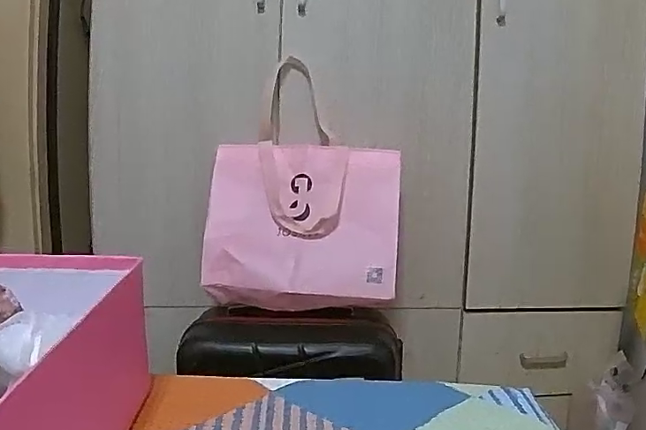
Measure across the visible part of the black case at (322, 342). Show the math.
True size ≈ 36.0 cm
Edge pixels: (180, 340), (402, 344)
Apparent size = √((402 − 180)² + (344 − 340)²) = 222 px
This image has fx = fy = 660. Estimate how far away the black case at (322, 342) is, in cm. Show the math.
Depth = focal length × true size / apparent size = 660 × 36.0 / 222 = 107.0 cm
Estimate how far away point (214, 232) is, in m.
1.041
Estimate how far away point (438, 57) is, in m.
1.113
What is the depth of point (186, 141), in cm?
110.5
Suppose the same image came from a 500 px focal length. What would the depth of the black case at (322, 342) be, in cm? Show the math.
Depth = focal length × true size / apparent size = 500 × 36.0 / 222 = 81.1 cm
